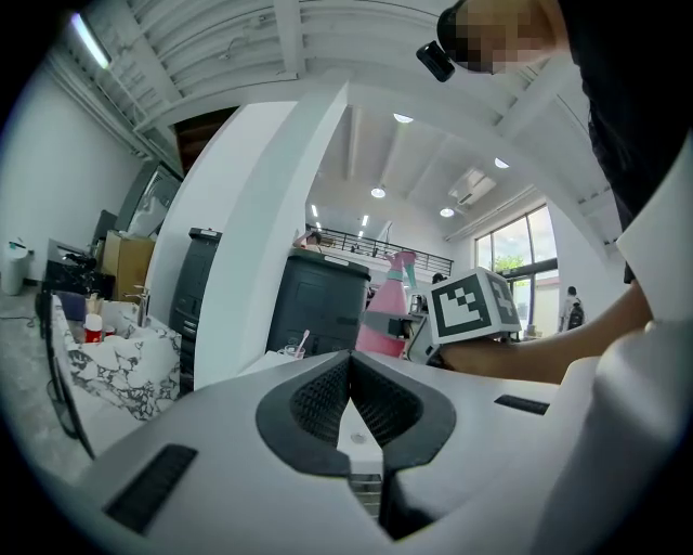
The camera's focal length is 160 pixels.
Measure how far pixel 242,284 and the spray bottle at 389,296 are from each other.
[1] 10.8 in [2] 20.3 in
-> [2]
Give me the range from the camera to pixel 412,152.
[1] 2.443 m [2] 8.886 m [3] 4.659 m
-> [3]
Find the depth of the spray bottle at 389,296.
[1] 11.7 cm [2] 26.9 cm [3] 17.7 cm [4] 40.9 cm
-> [2]
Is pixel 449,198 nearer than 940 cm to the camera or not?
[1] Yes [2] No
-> [1]
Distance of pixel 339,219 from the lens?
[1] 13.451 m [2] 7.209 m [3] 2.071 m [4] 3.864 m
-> [2]
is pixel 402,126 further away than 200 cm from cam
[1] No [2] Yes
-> [2]
